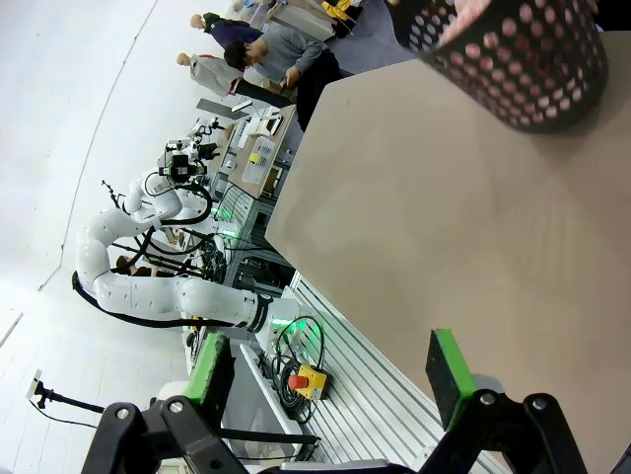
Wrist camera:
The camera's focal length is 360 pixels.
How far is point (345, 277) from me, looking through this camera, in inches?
29.5 in
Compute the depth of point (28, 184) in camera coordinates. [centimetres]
282.7 cm
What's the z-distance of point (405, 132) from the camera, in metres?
0.708 m
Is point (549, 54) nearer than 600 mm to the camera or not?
yep
